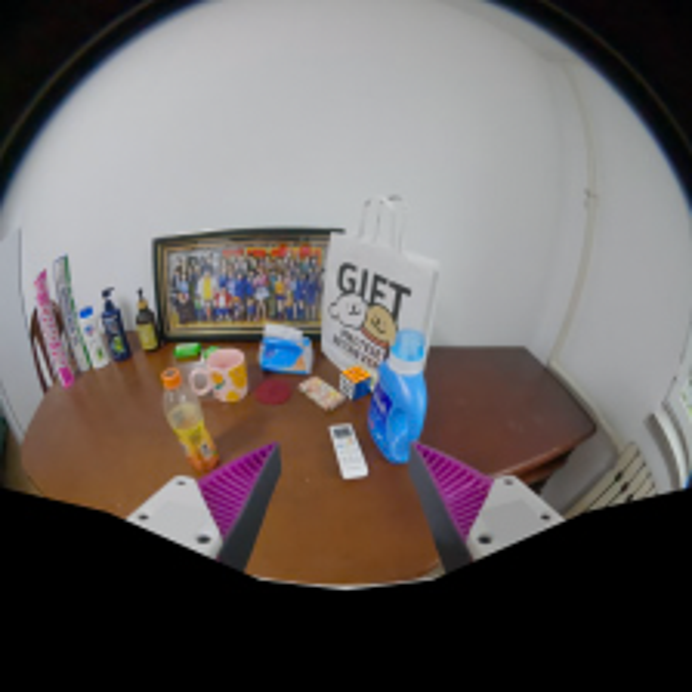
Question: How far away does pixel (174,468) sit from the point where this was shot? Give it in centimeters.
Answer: 40.4 cm

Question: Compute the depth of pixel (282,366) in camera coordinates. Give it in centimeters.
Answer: 71.2 cm

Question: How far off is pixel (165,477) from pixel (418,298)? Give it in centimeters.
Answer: 61.3 cm

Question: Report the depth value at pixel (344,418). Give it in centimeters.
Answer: 59.3 cm

